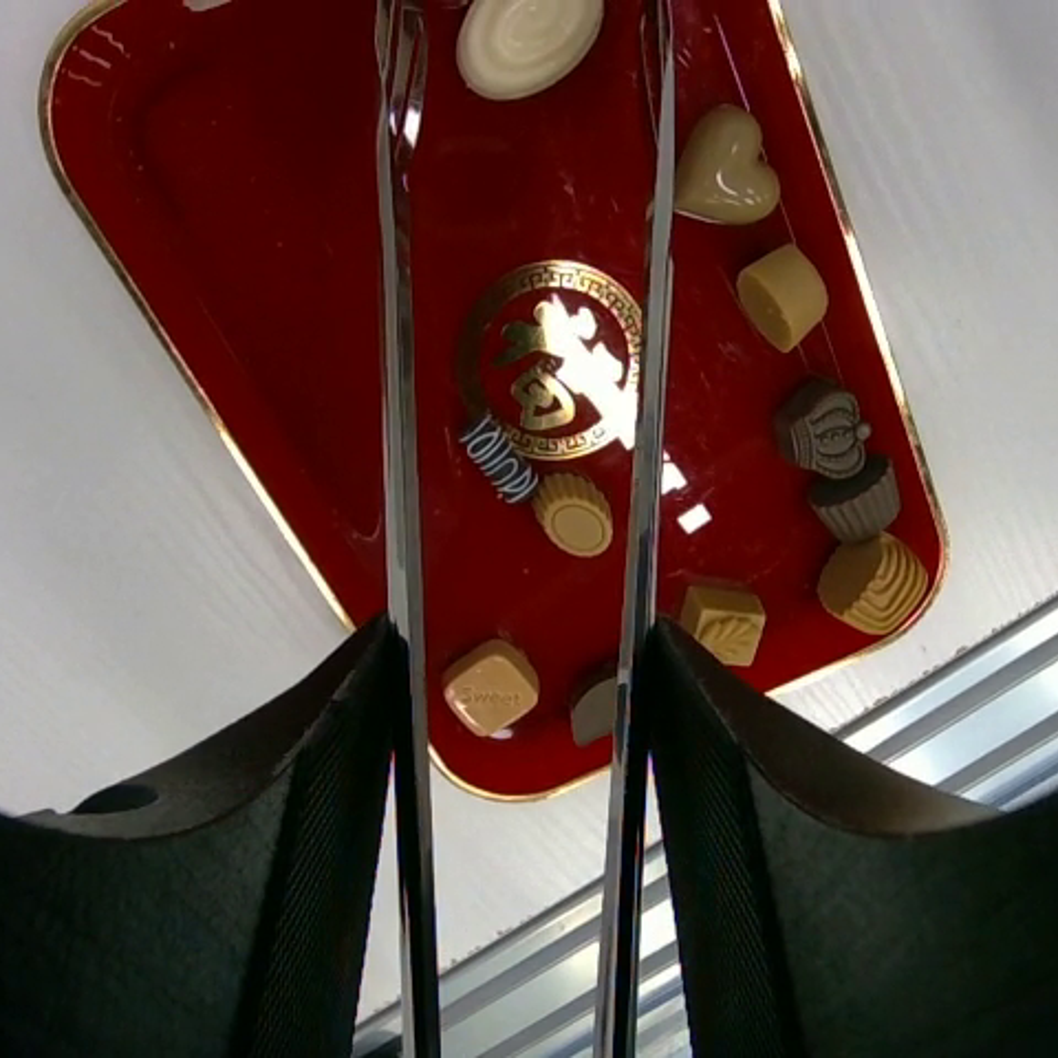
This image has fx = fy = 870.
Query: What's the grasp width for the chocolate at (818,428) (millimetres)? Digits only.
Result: 26
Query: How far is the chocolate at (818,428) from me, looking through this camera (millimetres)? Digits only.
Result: 241
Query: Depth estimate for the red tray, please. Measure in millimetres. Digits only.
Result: 215
